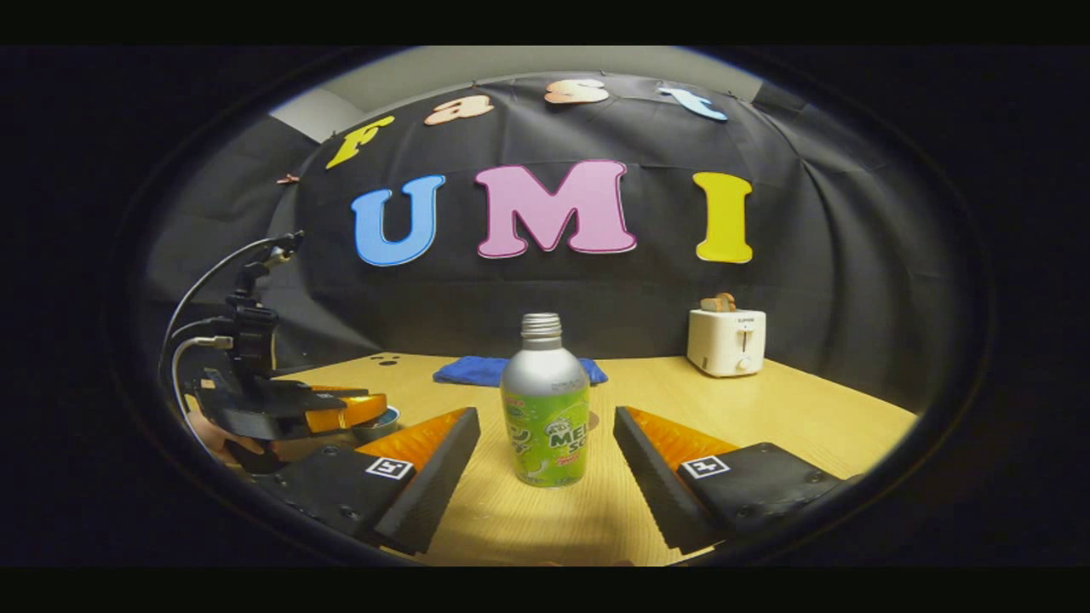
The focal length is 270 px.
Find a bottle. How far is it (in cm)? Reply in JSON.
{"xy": [545, 417], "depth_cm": 16.8}
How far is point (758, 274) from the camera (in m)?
0.54
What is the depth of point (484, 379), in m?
0.52
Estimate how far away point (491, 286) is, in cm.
63.0
